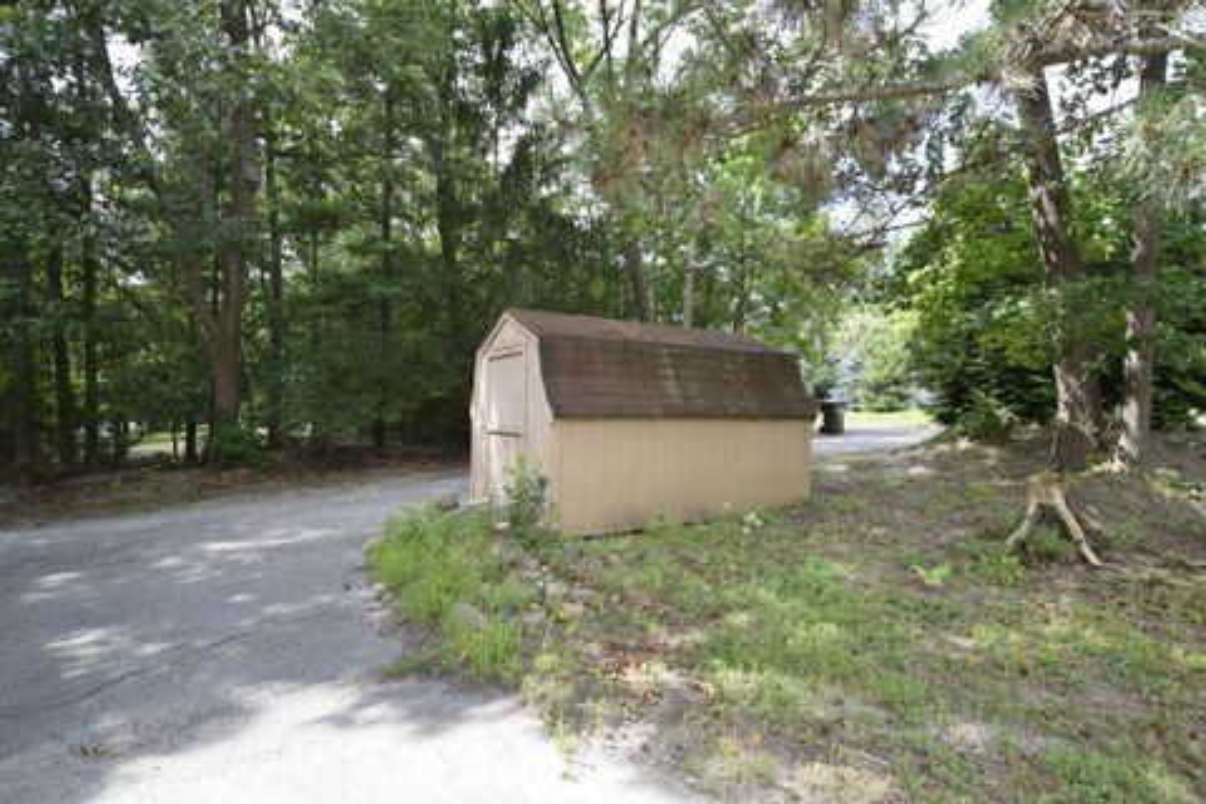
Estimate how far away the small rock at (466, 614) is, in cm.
398.2
